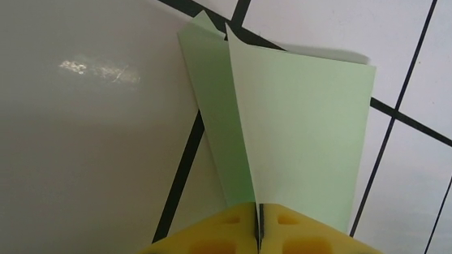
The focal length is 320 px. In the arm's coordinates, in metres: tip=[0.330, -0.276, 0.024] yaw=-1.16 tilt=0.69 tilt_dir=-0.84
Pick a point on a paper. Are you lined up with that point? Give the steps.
Paper: pixel (301, 126)
Where the gripper would land, going straight down: (237, 202)
Offset right in the picture ≈ 0.028 m
Offset up in the picture ≈ 0.021 m
Picture right, in the arm's axes = (cos(yaw), sin(yaw)) = (cos(-1.16), sin(-1.16)) = (0.399, -0.917)
Picture up, in the arm's axes = (-sin(yaw), cos(yaw)) = (0.917, 0.399)
Move = offset right × picture right + offset up × picture up = 0.028 × (0.399, -0.917) + 0.021 × (0.917, 0.399) = (0.030, -0.017) m
Target = tip + move = (0.330, -0.276) + (0.030, -0.017) = (0.360, -0.293) m
Length of the move = √(0.030² + (-0.017)²) = 0.034 m
Lined up (within 0.02 m)? 0.034 ≥ 0.02, so no
